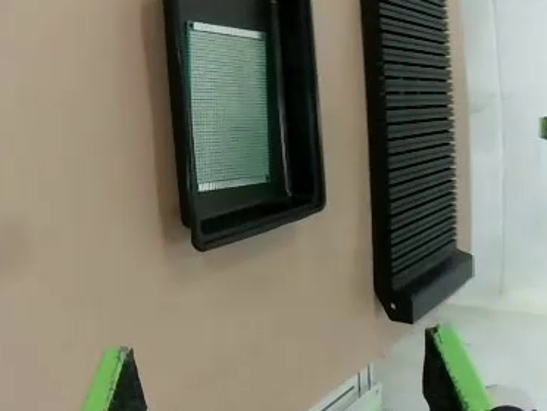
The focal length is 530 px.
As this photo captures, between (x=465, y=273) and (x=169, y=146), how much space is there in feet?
1.445

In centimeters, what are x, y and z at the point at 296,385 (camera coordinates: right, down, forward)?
(2.0, 16.4, 46.8)

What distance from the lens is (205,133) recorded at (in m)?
0.368

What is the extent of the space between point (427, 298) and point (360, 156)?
17.6cm

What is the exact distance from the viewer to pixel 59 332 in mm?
294

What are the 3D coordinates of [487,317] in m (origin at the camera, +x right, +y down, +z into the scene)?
(0.731, 0.390, 1.701)

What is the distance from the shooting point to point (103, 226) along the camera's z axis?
1.031 feet

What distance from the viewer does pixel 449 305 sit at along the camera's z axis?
1.786 metres

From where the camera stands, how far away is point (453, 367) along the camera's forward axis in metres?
0.113

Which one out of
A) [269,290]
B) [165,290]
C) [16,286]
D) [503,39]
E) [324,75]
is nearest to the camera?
[16,286]

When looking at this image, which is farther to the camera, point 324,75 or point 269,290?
point 324,75

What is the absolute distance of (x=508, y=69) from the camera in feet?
5.153

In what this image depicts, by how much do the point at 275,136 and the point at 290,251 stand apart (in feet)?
0.325

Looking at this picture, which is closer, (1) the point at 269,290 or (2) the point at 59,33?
(2) the point at 59,33

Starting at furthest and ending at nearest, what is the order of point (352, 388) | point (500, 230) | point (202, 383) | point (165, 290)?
point (500, 230), point (352, 388), point (202, 383), point (165, 290)

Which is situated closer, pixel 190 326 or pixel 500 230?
pixel 190 326

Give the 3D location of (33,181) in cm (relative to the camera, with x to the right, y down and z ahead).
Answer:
(-13.5, -1.2, 27.7)

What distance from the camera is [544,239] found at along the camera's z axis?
1580 mm

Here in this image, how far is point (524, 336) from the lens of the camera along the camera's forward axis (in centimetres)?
161.4

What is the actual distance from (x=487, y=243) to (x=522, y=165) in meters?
0.298

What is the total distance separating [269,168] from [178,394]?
187mm

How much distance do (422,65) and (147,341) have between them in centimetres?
42.4

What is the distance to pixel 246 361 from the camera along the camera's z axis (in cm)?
41.7
